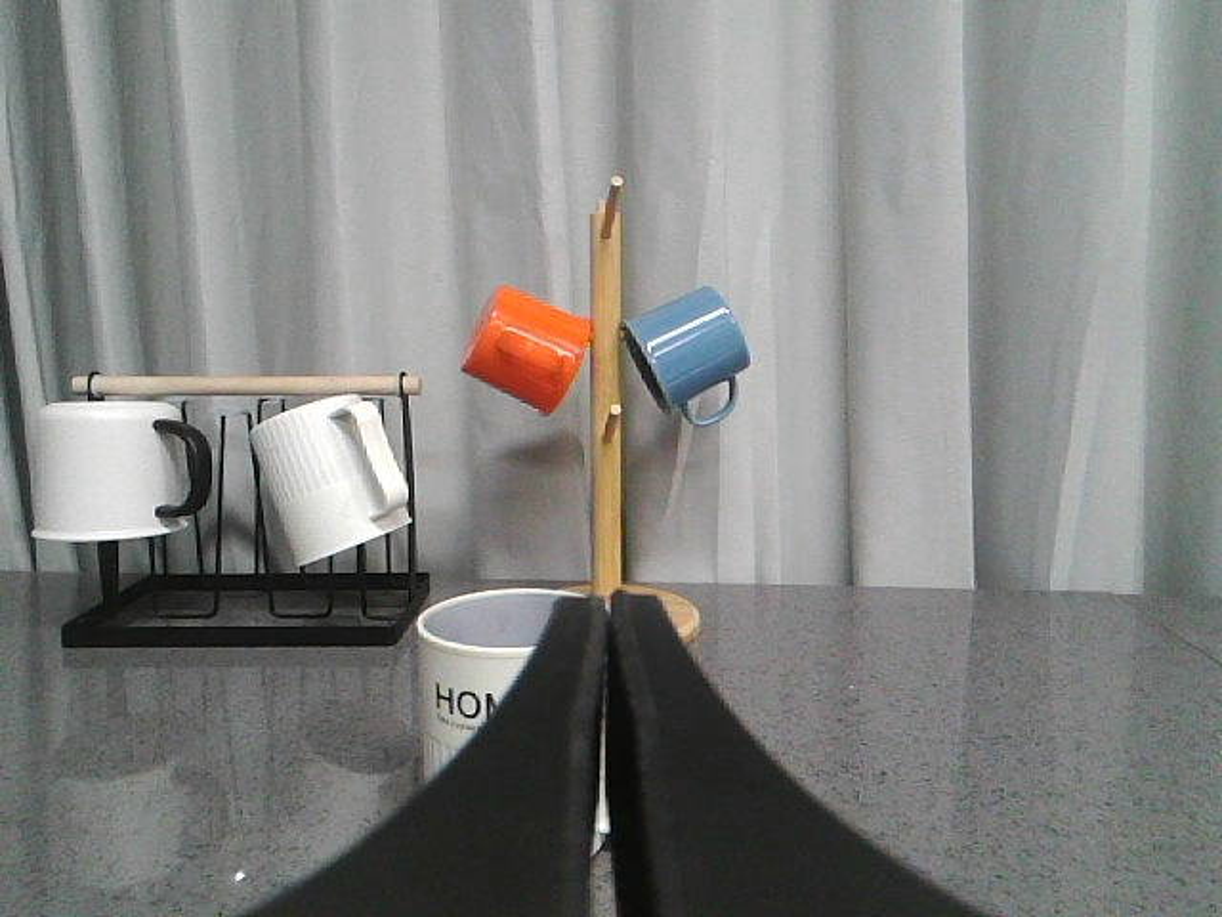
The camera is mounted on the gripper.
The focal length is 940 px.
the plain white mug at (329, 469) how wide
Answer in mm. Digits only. 87
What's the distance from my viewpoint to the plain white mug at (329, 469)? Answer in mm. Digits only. 627
